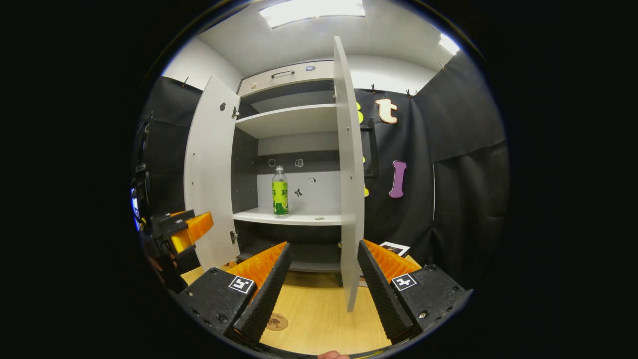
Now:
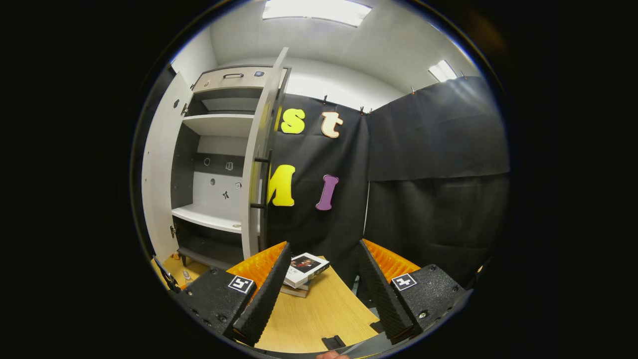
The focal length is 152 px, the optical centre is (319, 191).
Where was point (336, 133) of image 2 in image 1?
[394, 119]
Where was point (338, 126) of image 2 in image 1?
[394, 111]
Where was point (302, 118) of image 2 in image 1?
[358, 109]
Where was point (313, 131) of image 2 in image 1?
[373, 120]
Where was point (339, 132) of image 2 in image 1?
[396, 117]
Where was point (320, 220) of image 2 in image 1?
[394, 208]
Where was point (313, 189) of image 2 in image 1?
[385, 177]
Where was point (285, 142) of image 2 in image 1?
hidden
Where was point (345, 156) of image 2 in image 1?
[408, 139]
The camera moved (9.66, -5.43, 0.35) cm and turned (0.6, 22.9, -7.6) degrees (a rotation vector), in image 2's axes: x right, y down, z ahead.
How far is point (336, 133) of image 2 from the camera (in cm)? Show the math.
Same point in image 1: (394, 119)
Lens distortion: too large to triangulate
Depth ≈ 107.2 cm
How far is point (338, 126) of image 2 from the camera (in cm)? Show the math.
Same point in image 1: (394, 111)
Lens distortion: too large to triangulate
Depth ≈ 107.9 cm
